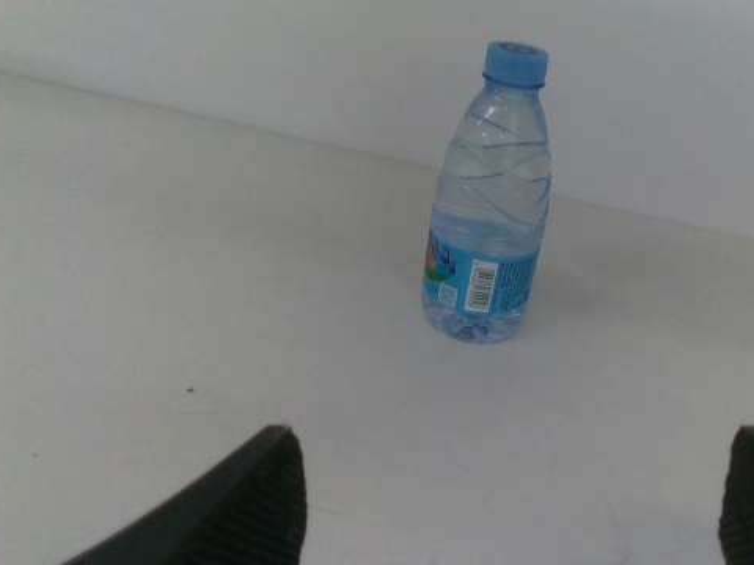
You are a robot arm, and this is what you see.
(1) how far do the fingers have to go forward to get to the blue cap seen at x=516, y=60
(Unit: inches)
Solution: Approximately 10.5 inches.
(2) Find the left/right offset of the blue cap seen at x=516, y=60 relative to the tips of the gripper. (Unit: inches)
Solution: Right 0.4 inches.
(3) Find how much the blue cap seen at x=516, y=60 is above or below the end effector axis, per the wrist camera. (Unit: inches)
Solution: Up 2.2 inches.
